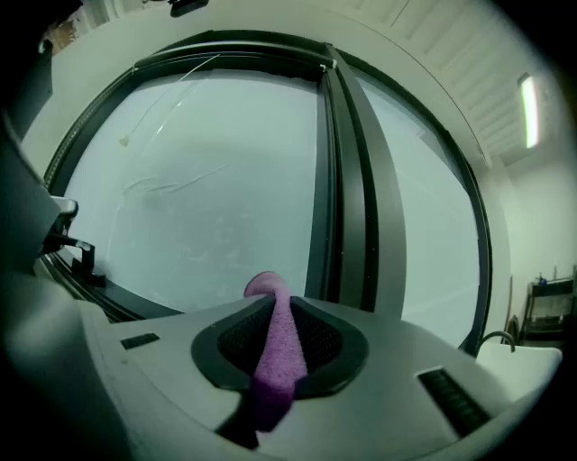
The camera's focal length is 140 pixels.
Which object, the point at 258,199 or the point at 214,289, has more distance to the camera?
the point at 258,199

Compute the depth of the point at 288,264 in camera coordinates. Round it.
7 in

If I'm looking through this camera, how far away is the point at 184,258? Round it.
6 in

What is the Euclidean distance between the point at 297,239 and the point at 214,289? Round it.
5 in

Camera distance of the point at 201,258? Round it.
7 in

